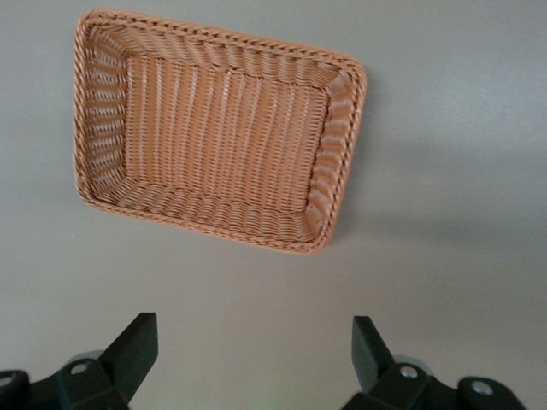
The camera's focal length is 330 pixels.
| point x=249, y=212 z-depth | 470mm |
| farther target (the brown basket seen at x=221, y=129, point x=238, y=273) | point x=238, y=273 |
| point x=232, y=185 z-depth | 476mm |
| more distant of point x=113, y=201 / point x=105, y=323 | point x=105, y=323 |
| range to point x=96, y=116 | 425mm |
